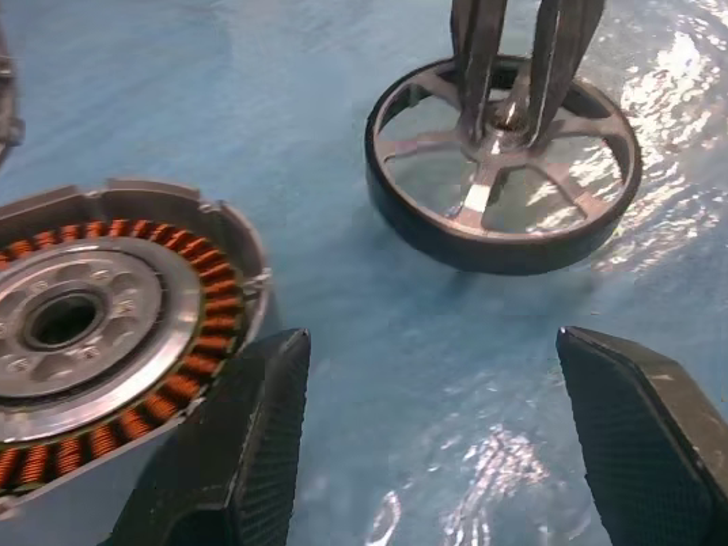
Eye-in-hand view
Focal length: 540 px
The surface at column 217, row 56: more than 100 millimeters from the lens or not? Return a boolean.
True

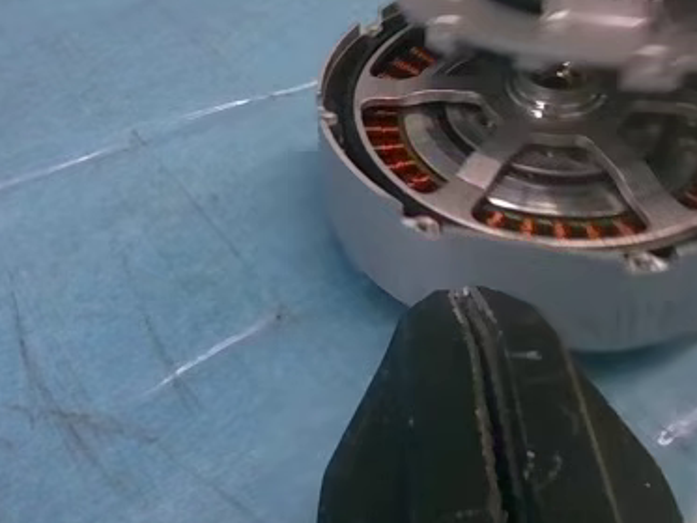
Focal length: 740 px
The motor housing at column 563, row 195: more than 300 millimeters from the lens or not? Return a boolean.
False

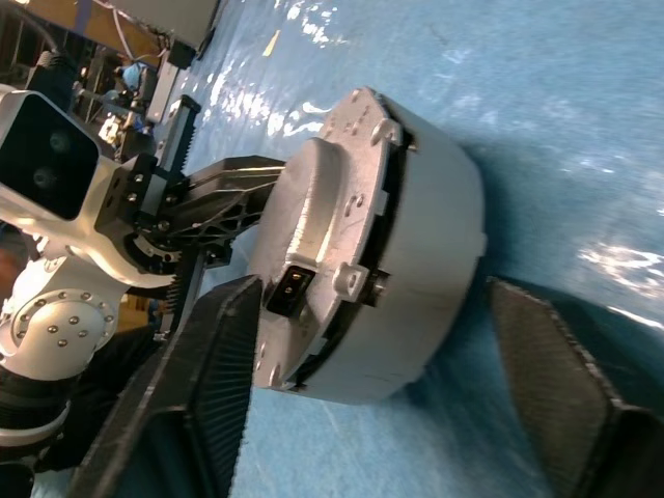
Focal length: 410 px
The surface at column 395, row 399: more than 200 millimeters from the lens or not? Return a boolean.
False

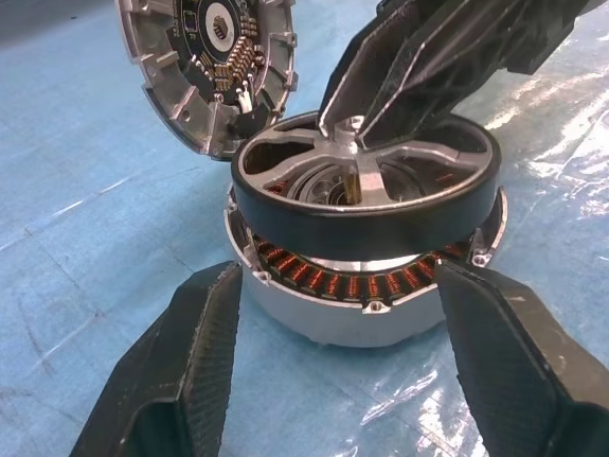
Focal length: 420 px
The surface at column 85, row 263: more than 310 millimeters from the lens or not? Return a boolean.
False

